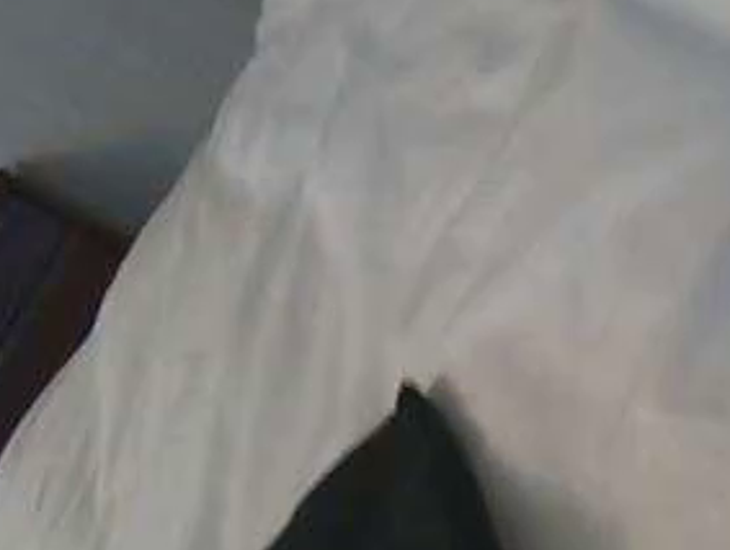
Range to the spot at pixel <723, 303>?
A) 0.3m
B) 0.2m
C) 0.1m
A
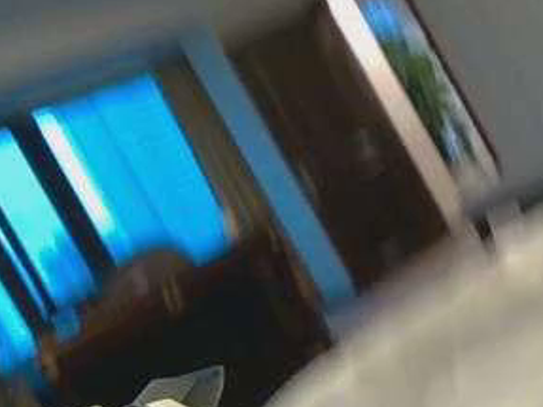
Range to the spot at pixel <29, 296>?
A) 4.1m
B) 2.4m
A
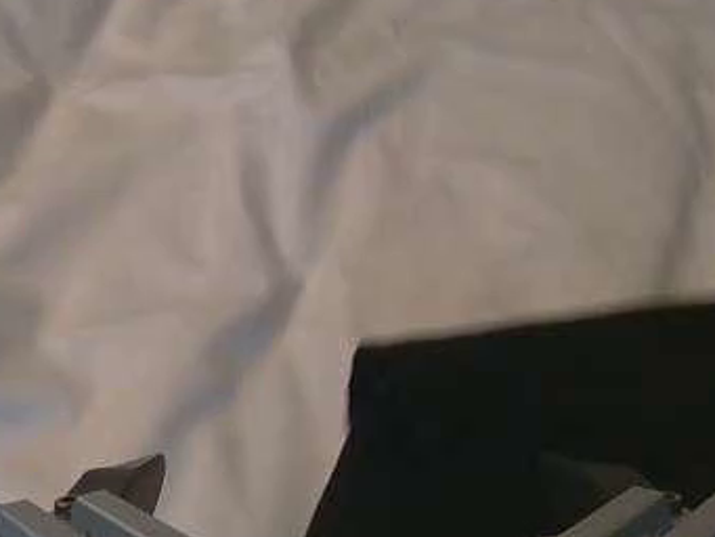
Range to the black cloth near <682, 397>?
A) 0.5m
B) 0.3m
B
